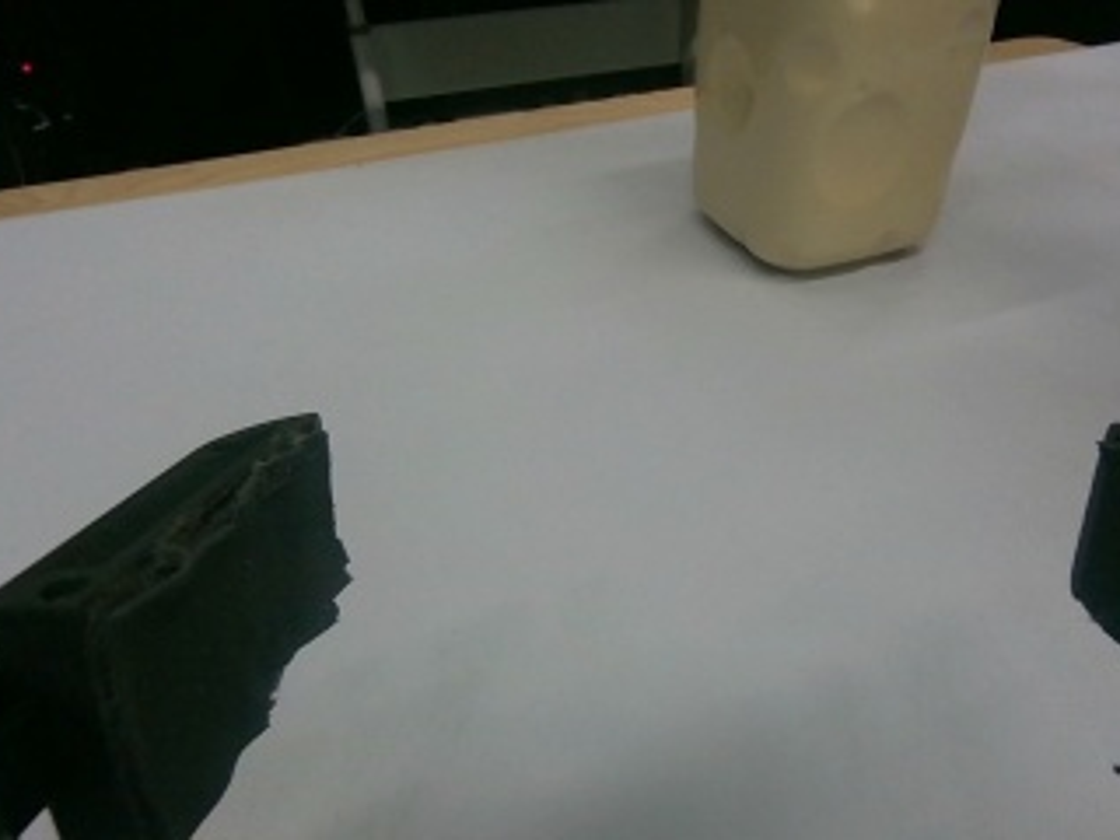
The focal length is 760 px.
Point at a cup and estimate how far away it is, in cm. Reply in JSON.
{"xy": [838, 134], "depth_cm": 25.2}
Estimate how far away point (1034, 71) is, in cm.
50.0
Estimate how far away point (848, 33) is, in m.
0.23
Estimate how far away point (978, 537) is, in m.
0.19
